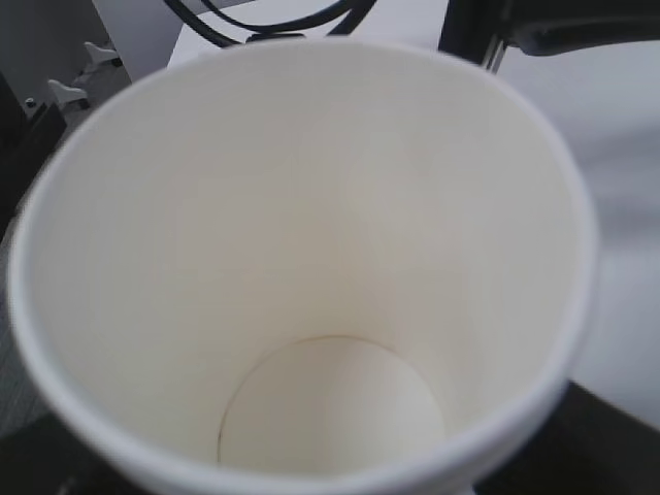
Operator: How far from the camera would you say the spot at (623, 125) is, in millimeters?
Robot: Close to 346 millimeters.
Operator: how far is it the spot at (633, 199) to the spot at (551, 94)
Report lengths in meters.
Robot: Roughly 0.14 meters in a straight line.
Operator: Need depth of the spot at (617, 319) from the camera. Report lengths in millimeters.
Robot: The camera is 233 millimeters from the spot at (617, 319).
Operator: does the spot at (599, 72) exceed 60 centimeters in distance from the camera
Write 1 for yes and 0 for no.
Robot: 0
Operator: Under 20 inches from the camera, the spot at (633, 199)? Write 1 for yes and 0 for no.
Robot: 1
